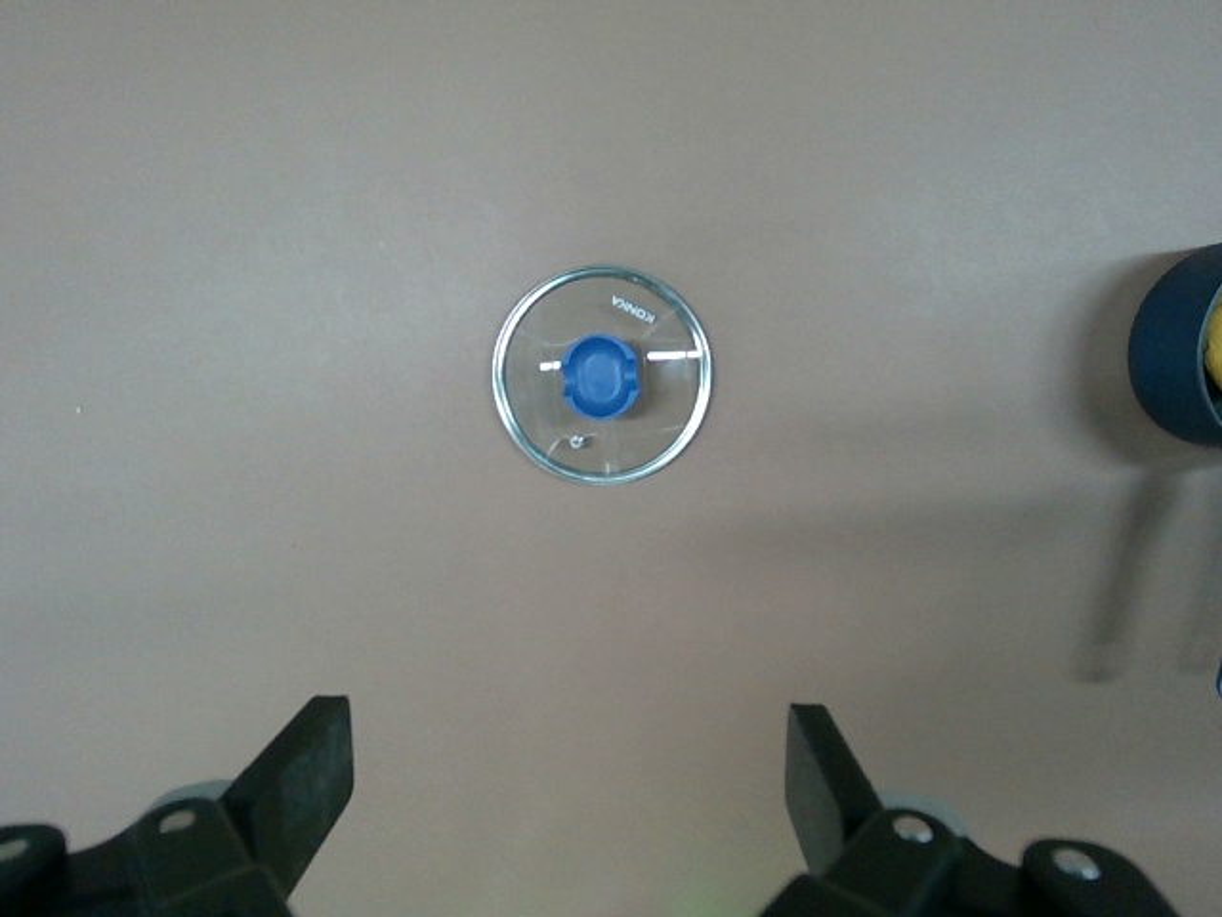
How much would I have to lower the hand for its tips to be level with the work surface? 17.4 inches.
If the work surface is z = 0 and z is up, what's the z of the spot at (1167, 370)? 2.0 inches.
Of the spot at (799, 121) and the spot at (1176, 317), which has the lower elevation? The spot at (799, 121).
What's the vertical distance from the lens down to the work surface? 23.5 inches.
